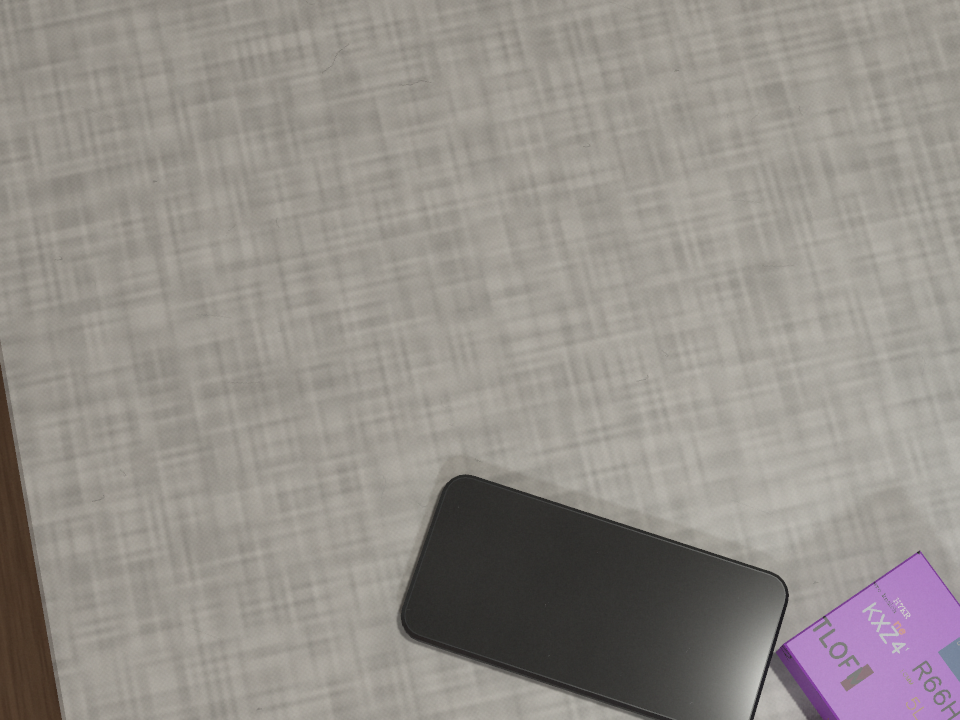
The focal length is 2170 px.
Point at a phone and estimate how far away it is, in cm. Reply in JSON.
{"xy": [593, 605], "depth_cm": 88.8}
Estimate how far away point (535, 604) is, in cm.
88.8
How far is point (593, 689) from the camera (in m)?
0.879
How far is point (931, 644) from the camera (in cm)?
86.6
